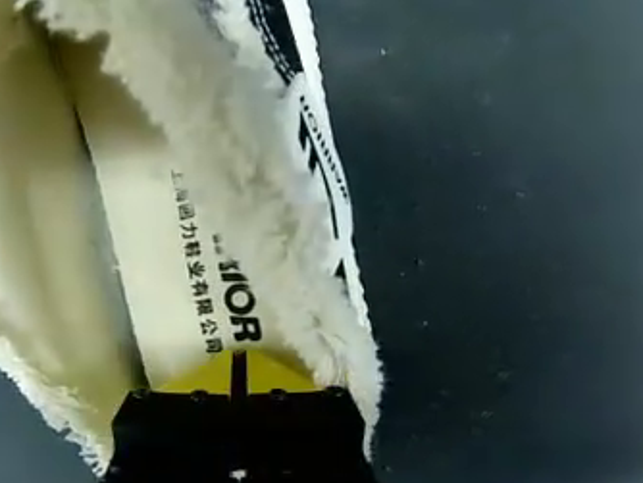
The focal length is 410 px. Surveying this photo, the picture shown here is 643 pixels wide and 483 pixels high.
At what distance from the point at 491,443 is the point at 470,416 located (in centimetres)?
1.7

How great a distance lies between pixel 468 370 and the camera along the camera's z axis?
0.127 m

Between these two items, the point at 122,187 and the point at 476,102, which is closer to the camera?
the point at 122,187

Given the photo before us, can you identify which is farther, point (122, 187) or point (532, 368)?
point (532, 368)

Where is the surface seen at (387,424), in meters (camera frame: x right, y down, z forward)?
(0.025, 0.062, 0.128)

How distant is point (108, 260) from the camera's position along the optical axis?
9.9 cm

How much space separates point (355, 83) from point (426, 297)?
7.2cm

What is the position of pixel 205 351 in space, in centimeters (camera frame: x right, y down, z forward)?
(-2.9, 3.0, 10.1)

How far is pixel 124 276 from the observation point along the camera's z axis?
9.9 cm

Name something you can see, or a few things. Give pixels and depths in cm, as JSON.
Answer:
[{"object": "pale insole", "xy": [151, 283], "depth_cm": 10.0}]

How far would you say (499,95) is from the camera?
0.124 meters

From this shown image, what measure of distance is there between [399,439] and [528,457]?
57mm

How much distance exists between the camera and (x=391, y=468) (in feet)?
0.420

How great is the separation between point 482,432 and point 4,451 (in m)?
0.210

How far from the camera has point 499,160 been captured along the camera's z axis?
125 mm

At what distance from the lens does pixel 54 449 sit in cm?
13.3

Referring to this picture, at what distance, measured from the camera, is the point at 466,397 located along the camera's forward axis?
0.127 metres
